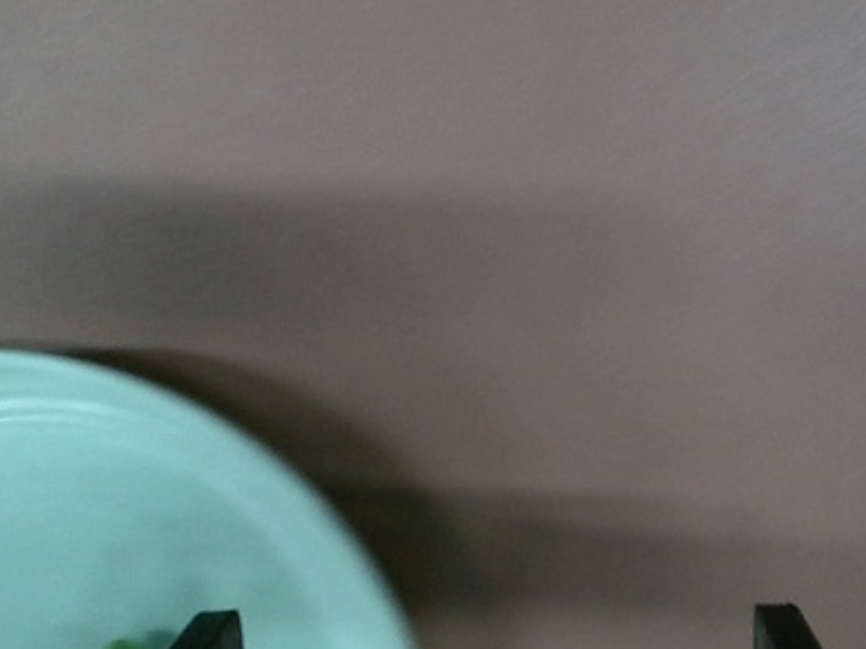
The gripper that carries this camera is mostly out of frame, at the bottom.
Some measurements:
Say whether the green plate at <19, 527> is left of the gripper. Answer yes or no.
Yes.
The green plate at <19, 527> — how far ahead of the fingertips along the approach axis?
5.2 cm.
